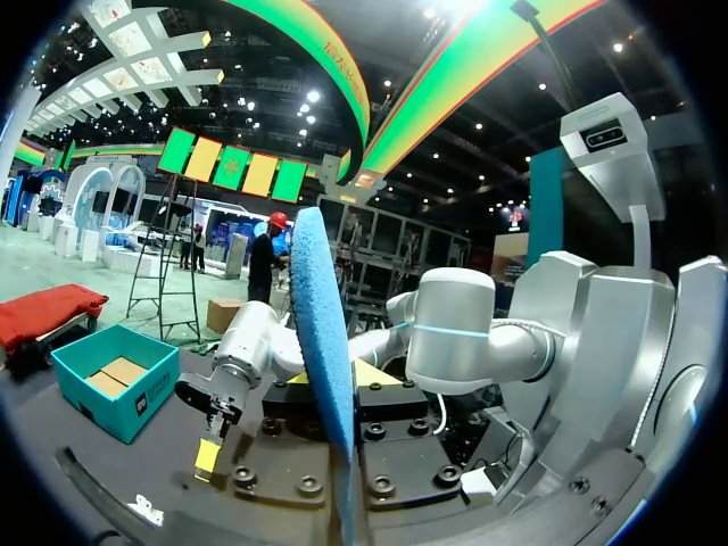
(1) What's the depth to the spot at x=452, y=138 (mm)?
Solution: The spot at x=452, y=138 sits about 4995 millimeters away.
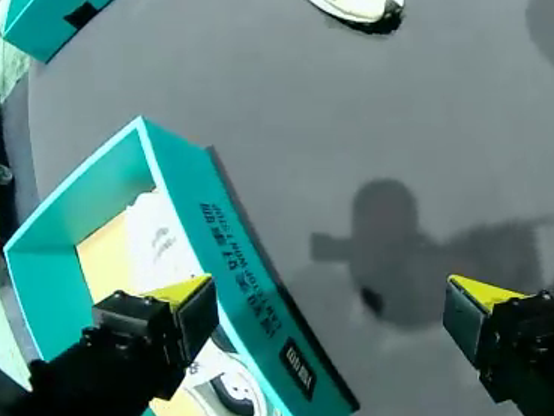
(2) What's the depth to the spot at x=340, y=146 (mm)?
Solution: The spot at x=340, y=146 sits about 348 millimeters away.
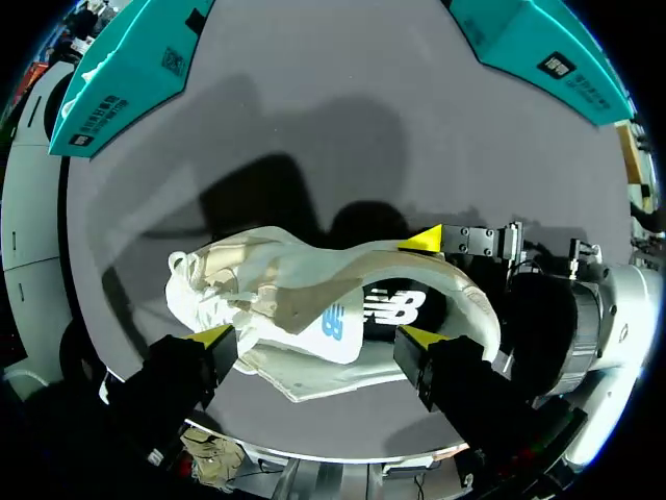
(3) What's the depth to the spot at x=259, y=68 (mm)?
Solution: The spot at x=259, y=68 sits about 186 millimeters away.
